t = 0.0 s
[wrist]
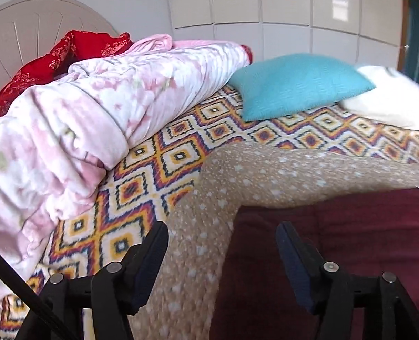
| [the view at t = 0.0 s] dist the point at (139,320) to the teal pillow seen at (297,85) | 63.6 centimeters |
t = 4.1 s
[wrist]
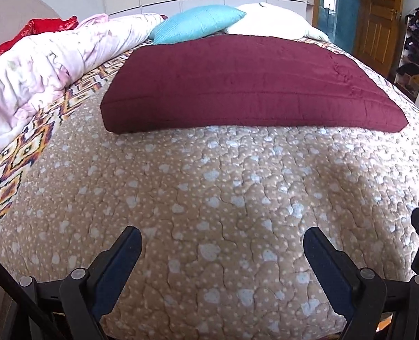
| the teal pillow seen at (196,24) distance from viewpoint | 77.3 centimeters |
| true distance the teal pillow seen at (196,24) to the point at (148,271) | 94.4 centimeters |
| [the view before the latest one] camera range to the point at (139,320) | 21.8 centimeters |
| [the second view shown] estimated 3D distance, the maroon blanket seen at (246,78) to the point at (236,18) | 76.3 centimeters |
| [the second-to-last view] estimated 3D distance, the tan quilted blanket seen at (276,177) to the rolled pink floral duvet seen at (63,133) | 43.7 centimeters |
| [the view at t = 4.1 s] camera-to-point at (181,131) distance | 31.3 centimeters |
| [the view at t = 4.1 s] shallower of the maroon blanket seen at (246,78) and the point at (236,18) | the maroon blanket seen at (246,78) |
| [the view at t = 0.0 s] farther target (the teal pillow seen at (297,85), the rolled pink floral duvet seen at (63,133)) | the teal pillow |
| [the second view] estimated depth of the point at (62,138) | 33.7 centimeters |
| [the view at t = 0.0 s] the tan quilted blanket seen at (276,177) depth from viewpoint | 40.3 centimeters |
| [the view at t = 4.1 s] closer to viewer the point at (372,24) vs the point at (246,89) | the point at (246,89) |
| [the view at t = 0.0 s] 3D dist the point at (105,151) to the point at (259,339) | 43.1 centimeters |
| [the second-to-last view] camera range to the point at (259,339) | 14.9 centimeters |
